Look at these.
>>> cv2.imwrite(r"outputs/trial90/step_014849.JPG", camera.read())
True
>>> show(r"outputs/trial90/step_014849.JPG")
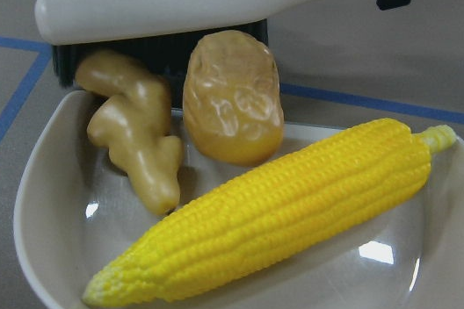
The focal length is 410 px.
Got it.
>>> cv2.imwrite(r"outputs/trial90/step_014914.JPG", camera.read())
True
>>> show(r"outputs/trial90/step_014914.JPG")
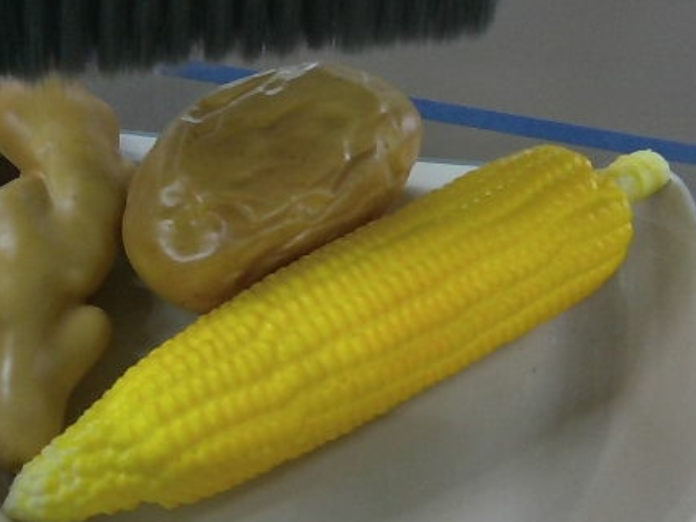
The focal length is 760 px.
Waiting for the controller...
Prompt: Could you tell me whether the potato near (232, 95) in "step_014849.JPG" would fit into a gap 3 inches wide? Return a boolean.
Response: True

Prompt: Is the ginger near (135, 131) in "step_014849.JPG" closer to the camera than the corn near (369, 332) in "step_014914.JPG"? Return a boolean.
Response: False

